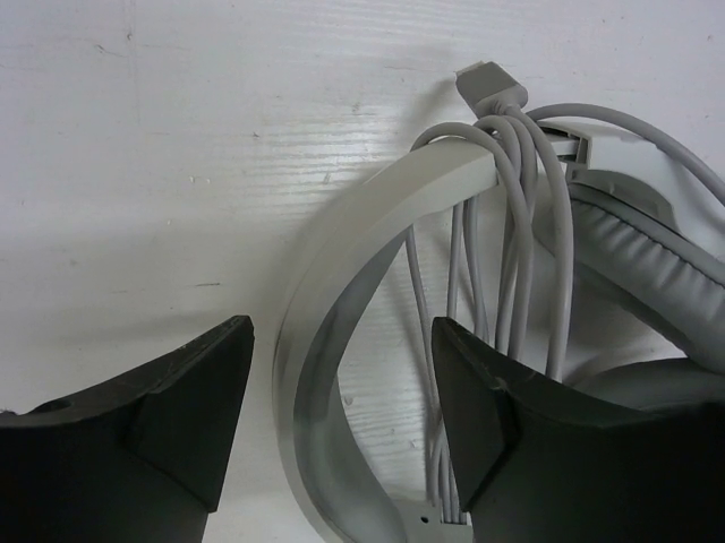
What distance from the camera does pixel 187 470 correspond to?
0.300ft

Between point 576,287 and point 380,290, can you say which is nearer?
point 380,290

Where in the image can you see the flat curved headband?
(340, 226)

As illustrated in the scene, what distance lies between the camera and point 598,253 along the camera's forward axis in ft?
0.52

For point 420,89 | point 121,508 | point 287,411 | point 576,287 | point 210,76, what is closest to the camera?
point 121,508

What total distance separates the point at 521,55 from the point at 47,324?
0.24 meters

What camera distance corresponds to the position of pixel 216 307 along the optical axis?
189mm

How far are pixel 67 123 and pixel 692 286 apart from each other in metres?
0.23

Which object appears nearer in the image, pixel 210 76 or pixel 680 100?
pixel 210 76

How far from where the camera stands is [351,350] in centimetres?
20.5

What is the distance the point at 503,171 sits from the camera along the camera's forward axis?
128mm

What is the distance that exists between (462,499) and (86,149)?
0.18 m

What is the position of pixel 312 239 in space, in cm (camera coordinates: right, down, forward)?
(-2.3, -1.7, 19.5)

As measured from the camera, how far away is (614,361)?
0.24 metres

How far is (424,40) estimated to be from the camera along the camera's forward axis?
0.20 metres

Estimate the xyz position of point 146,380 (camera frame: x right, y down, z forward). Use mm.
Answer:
(-44, 21, 88)

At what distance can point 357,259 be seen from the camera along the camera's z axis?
0.425 ft

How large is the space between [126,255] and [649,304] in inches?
7.95
